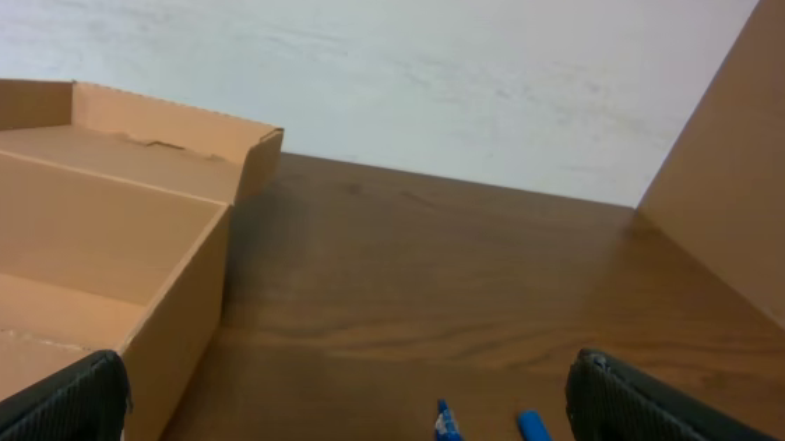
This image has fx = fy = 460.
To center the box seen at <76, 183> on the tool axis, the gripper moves 6.8 inches left and 1.0 inches down.
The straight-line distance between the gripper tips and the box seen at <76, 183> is 10.4 inches.
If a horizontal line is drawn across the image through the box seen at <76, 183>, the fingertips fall below it.
